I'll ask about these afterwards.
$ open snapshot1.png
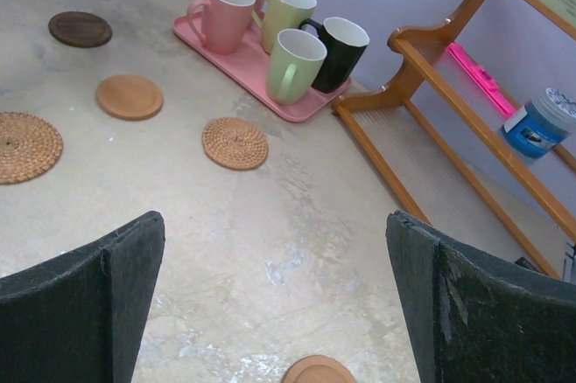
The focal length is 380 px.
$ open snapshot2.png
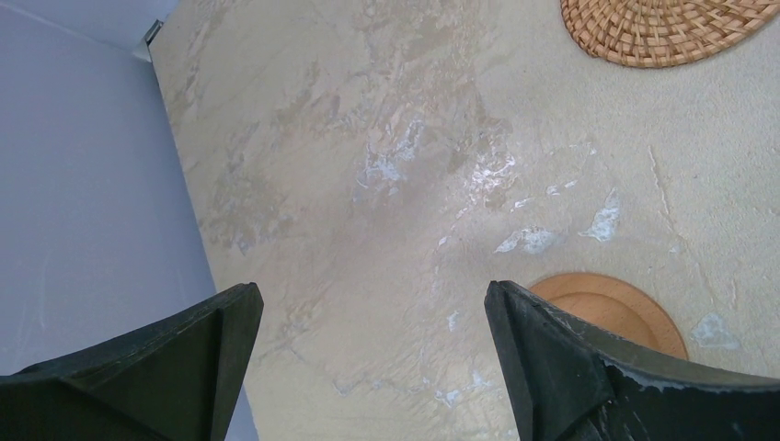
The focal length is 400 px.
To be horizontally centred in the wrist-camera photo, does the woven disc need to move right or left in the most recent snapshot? Left.
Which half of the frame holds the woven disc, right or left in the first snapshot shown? Left.
